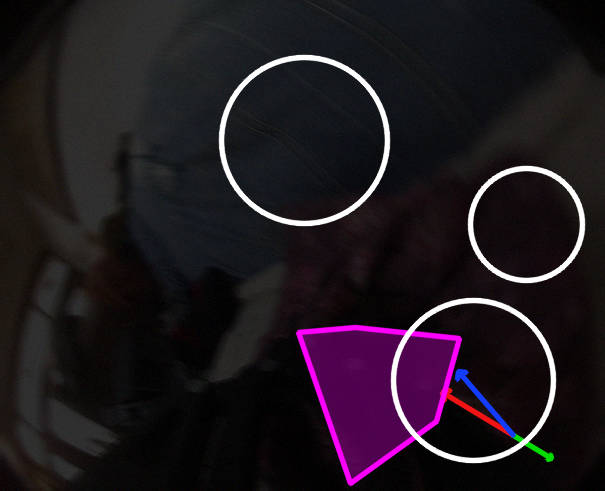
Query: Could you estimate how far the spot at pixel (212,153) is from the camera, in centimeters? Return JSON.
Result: {"estimate_cm": 25.5}
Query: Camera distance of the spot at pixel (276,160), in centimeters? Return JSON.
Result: {"estimate_cm": 23.3}
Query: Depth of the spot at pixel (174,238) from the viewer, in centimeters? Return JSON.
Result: {"estimate_cm": 44.7}
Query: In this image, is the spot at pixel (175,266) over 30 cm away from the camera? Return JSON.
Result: {"estimate": true}
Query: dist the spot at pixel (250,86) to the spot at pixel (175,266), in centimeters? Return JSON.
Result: {"estimate_cm": 50.8}
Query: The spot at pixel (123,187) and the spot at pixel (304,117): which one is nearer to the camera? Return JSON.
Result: {"estimate": "spot at pixel (304,117)"}
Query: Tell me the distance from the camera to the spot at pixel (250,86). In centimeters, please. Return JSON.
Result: {"estimate_cm": 17.8}
